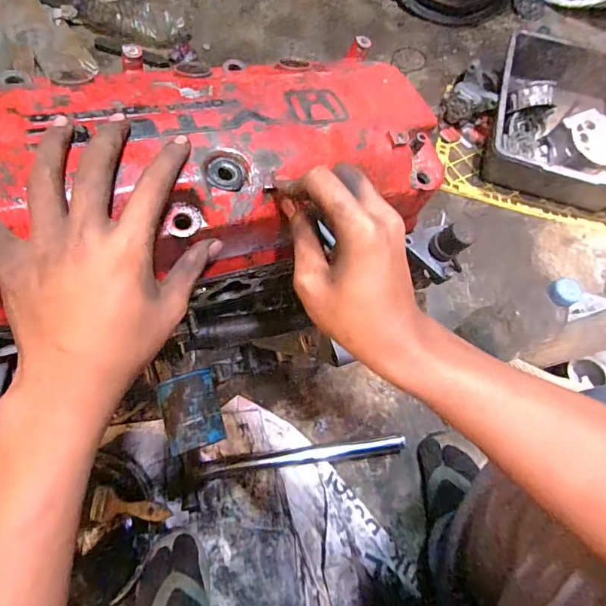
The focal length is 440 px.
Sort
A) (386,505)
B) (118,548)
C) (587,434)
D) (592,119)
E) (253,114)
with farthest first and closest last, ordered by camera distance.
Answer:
(592,119) > (386,505) > (118,548) > (253,114) > (587,434)

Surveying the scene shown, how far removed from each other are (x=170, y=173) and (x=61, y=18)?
111.8 cm

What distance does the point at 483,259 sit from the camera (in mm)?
946

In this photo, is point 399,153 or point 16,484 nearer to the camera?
point 16,484

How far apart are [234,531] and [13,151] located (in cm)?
62.3

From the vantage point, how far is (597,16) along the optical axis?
1154mm

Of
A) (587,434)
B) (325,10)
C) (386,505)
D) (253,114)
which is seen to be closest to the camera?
(587,434)

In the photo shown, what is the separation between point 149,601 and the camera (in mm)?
641

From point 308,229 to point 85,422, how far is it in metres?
0.17

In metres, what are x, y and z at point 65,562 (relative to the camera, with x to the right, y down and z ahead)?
(-0.118, 0.127, 0.228)

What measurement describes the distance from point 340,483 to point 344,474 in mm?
16

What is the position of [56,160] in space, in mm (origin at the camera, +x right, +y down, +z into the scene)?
(-143, -82, 240)

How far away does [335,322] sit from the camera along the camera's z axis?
0.923 ft

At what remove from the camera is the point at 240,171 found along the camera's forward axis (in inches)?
11.70

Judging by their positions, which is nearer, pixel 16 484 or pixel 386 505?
pixel 16 484

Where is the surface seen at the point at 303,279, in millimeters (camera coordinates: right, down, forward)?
(0, -16, 285)

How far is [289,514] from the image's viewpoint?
0.70m

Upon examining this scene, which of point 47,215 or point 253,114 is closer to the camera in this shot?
point 47,215

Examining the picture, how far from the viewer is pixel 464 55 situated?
109.1 cm

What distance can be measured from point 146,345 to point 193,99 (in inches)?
7.25

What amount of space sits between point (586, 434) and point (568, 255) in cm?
78.6

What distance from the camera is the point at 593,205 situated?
3.083ft

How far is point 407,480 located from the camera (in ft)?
2.52
